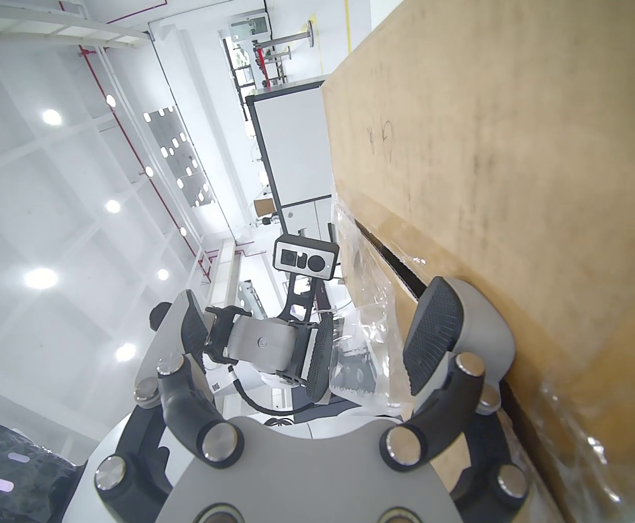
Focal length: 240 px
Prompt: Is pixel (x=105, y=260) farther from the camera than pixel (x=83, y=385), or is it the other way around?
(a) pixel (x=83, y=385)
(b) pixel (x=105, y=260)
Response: b

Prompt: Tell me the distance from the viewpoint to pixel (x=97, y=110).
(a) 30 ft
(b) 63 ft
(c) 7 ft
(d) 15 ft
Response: d

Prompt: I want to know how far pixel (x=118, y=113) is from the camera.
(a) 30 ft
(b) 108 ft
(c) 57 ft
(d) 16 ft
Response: d

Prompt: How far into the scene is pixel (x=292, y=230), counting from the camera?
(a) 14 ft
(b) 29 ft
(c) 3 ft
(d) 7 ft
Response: c

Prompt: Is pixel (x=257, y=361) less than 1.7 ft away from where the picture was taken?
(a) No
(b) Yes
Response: b

